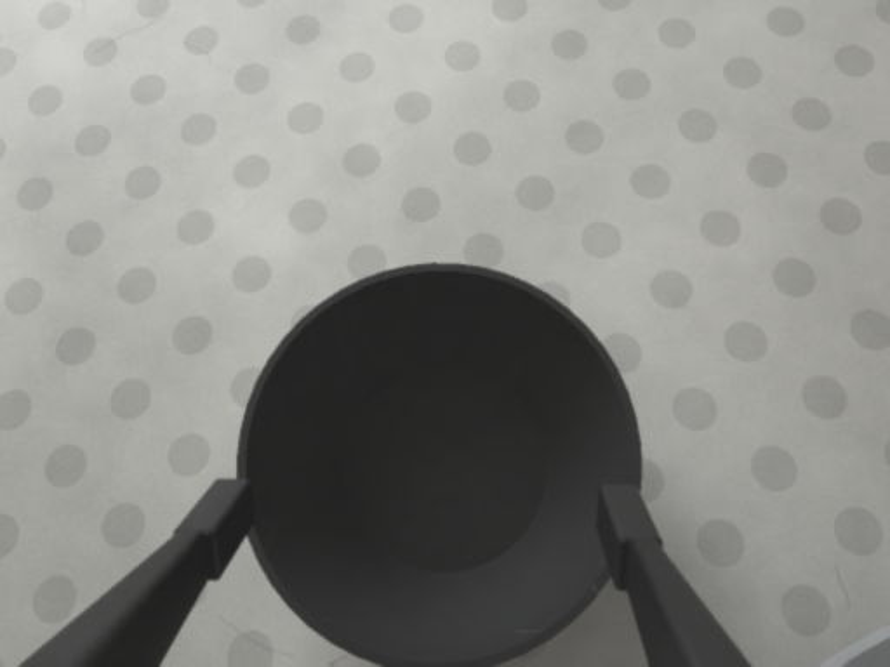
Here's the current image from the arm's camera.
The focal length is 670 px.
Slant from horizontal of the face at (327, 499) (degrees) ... 55
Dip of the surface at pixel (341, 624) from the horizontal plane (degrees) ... 75
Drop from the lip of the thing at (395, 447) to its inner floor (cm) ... 3.1
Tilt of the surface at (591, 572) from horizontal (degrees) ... 75
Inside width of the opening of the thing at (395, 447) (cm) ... 8.4
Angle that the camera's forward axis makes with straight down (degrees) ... 17
